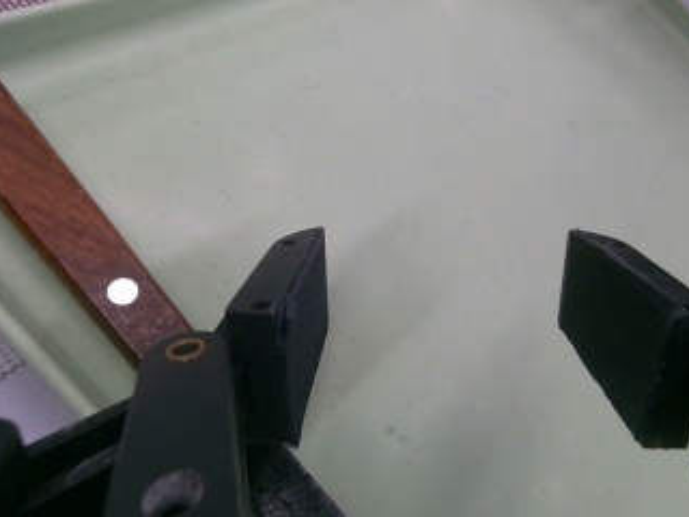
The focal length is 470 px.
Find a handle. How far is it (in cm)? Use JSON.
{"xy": [61, 216], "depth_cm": 9.9}
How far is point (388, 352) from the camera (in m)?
0.129
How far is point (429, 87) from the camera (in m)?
0.182
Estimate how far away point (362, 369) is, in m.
0.124
